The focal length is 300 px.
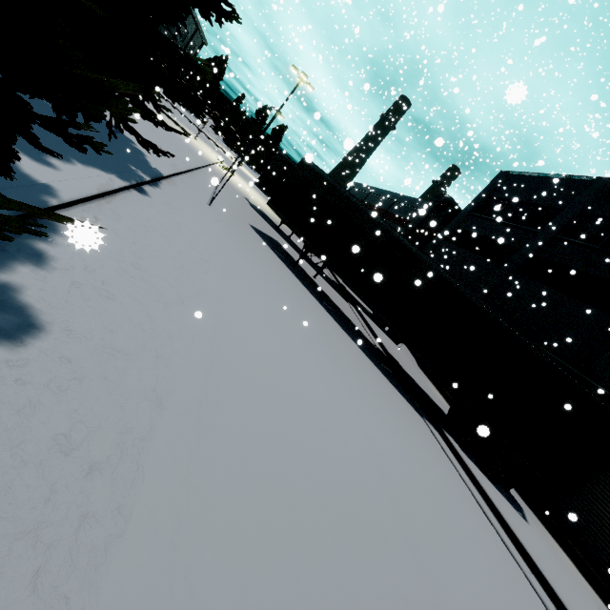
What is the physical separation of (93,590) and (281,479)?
2120mm

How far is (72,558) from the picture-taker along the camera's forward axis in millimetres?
1884

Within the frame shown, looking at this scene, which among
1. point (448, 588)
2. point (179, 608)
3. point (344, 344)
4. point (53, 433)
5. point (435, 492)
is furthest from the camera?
point (344, 344)

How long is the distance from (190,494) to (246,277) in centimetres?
637

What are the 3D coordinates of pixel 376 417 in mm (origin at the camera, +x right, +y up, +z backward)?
(1770, -2777, -7500)

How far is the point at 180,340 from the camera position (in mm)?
4273

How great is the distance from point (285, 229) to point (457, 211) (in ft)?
54.7

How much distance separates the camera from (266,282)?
963 cm

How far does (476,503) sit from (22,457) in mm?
9467

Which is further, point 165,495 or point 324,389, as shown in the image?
point 324,389

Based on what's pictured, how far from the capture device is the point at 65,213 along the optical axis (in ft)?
14.8

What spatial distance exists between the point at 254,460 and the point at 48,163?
5674 mm

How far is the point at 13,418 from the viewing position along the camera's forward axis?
2170 millimetres

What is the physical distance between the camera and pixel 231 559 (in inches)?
102

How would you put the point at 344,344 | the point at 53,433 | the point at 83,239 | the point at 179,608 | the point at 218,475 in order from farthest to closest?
1. the point at 344,344
2. the point at 218,475
3. the point at 53,433
4. the point at 179,608
5. the point at 83,239

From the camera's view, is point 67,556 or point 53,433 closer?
point 67,556

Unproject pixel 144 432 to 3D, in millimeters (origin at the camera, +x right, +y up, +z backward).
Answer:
(-1512, -1198, -2871)

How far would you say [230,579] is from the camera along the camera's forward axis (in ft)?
8.09

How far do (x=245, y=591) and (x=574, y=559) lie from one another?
1433 cm

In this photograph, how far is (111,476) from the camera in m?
2.38

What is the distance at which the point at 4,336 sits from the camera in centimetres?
254

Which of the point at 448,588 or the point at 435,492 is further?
the point at 435,492

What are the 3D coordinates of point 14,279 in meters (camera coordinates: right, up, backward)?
(-2.88, 0.25, -3.03)
